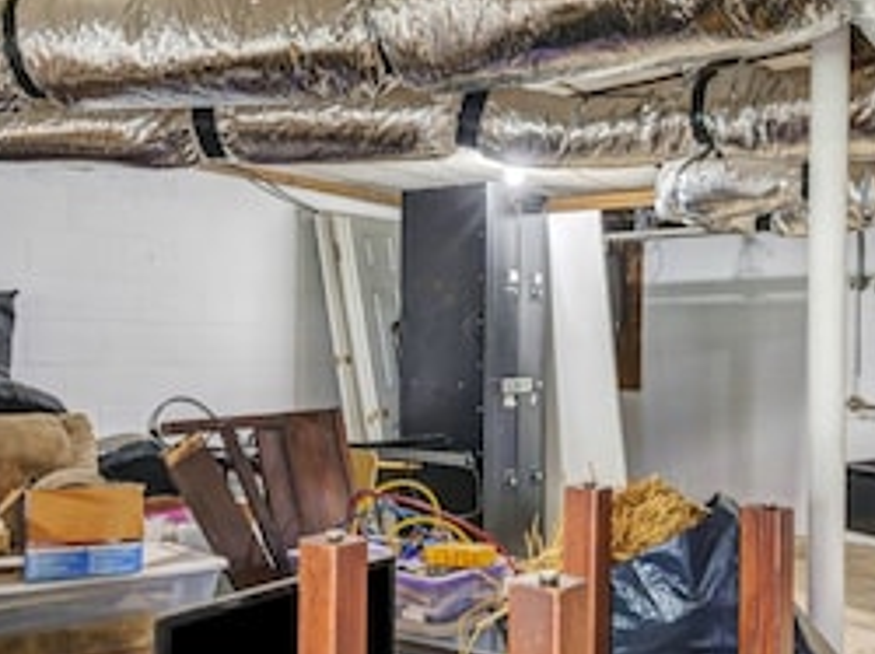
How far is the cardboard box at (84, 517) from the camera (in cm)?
261.3
